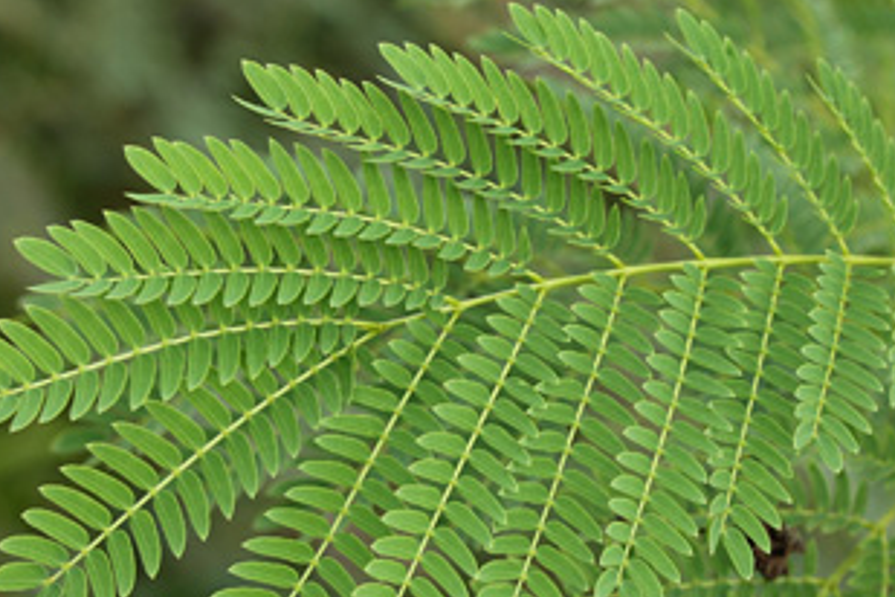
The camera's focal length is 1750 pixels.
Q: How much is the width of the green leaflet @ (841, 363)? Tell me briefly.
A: Somewhere near 1.2 cm.
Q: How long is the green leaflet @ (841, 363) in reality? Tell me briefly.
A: around 3.1 cm
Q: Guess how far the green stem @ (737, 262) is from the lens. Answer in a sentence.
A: The green stem @ (737, 262) sits about 28.3 cm away.
